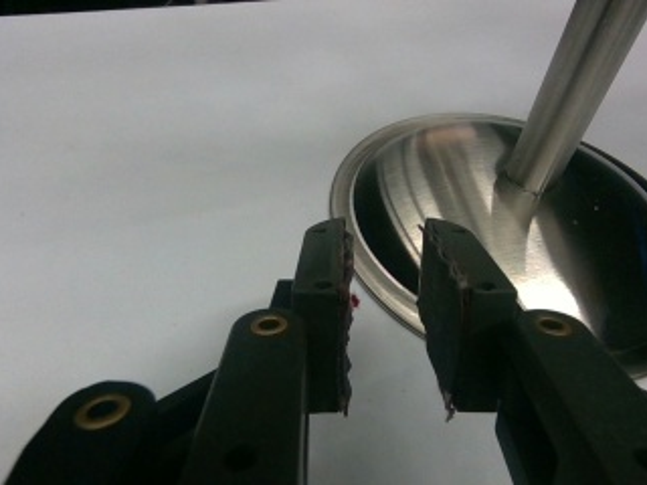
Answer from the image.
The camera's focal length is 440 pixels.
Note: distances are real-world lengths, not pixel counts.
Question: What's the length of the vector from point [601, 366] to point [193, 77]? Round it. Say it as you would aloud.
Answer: Nine inches

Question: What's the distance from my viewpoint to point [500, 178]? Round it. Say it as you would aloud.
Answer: Seven inches

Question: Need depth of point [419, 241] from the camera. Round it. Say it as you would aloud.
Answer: Six inches

